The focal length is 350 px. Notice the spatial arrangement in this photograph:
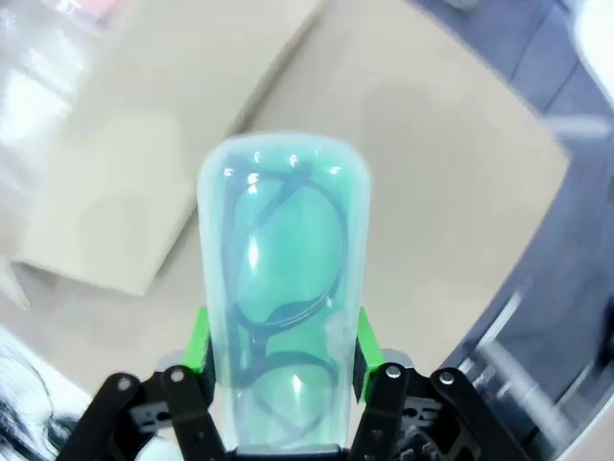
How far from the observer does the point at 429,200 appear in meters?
0.34

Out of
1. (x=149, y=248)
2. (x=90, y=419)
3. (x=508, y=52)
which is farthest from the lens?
(x=508, y=52)

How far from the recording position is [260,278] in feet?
0.38

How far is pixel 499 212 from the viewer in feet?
1.14

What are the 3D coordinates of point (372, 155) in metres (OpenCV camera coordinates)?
(0.062, -0.078, 0.321)

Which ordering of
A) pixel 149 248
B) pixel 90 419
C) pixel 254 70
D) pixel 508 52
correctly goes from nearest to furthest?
pixel 90 419 → pixel 254 70 → pixel 149 248 → pixel 508 52

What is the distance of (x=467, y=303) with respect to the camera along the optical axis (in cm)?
37.3

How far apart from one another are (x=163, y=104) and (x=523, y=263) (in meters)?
1.59

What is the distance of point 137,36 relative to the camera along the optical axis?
0.20m

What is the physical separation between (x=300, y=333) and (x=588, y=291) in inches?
81.54

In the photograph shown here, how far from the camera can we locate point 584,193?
4.304 feet

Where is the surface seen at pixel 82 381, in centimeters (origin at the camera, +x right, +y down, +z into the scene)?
(-30.2, 19.4, 36.9)

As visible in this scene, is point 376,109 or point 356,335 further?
point 376,109

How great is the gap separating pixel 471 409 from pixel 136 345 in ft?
1.23

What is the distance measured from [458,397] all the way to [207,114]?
25.3 centimetres

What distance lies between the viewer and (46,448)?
0.39 metres

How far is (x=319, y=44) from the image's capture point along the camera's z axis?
0.952 ft

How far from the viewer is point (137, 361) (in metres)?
0.36

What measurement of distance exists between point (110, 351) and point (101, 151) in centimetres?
25.7

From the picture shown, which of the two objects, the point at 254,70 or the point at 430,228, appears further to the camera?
the point at 430,228

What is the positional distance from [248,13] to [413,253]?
0.28 metres

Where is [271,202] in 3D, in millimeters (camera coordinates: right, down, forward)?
(-12, -11, 112)

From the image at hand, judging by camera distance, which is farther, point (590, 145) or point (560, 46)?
point (590, 145)
